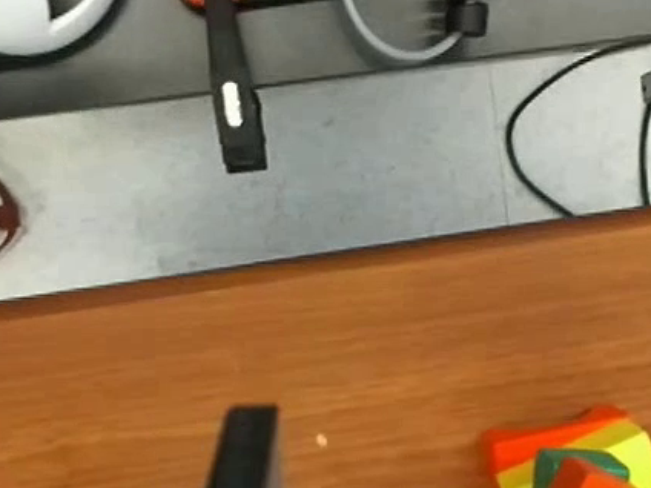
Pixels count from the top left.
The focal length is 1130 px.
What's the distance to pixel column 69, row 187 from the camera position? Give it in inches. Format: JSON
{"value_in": 51.2}

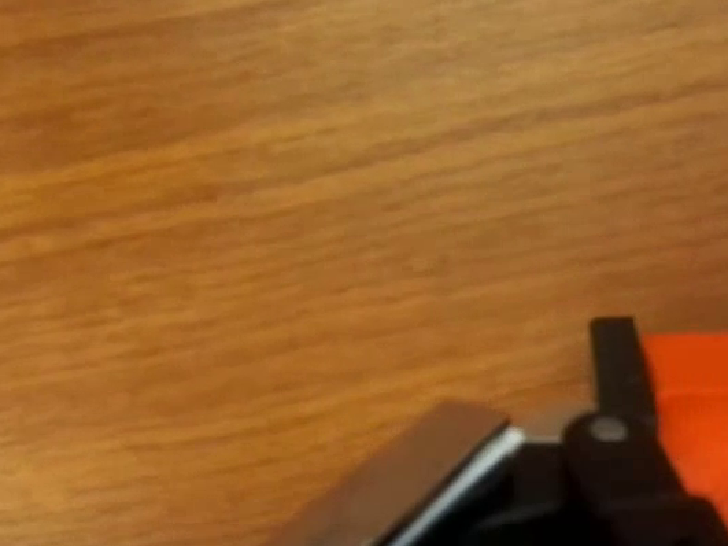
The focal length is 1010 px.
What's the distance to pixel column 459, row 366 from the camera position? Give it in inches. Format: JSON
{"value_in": 7.5}

